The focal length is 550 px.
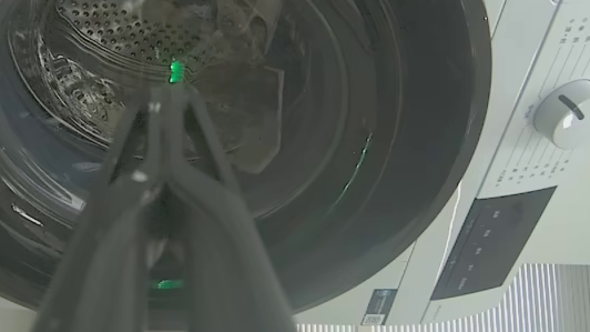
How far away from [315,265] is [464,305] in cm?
26.4

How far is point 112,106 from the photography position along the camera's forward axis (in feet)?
1.606

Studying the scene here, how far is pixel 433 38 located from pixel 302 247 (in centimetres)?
22.4

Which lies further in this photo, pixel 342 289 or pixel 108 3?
pixel 342 289

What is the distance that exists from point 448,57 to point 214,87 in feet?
0.625

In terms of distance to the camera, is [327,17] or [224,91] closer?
[327,17]

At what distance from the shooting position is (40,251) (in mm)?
501

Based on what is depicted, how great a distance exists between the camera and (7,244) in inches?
19.28

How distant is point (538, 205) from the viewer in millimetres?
621

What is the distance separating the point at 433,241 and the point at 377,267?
0.107 metres

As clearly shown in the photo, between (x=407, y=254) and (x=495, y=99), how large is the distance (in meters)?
0.198

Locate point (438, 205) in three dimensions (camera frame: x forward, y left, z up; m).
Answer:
(0.483, -0.112, -0.029)

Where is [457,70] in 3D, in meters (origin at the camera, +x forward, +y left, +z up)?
(0.405, -0.112, 0.068)

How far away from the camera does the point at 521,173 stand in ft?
1.876

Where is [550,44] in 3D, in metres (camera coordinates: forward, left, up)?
(0.458, -0.196, 0.096)

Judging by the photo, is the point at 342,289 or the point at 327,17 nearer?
the point at 327,17

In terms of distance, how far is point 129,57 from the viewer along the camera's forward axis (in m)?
0.454

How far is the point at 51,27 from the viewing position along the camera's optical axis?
41.9cm

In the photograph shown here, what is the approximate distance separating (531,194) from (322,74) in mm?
283

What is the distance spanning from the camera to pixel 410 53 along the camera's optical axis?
1.306ft

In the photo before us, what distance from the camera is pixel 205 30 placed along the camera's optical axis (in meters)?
0.435
